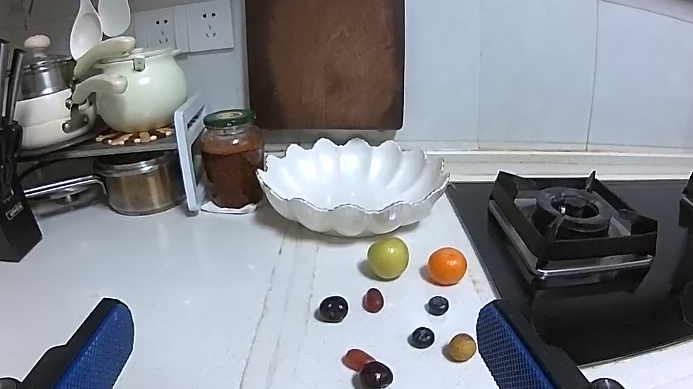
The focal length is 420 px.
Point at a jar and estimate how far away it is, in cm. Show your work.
Position in the image: (232, 156)
Opposite edges: (201, 159), (263, 159)
Size in pixels = 263 - 201 = 62 px
True size ~ 9.5 cm
Distance from the camera = focal length * true size / size in pixels = 420 * 9.5 / 62 = 64.4 cm
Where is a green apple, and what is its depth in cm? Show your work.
Position in the image: (386, 258)
Opposite edges: (387, 236), (387, 280)
Size in pixels = 280 - 236 = 44 px
True size ~ 5.0 cm
Distance from the camera = focal length * true size / size in pixels = 420 * 5.0 / 44 = 47.7 cm
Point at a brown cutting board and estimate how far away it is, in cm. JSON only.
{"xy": [325, 17], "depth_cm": 65.3}
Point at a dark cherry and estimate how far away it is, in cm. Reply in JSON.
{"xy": [375, 377], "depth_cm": 31.1}
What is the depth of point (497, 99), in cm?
70.3
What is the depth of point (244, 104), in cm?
75.2
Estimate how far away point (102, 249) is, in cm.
55.3
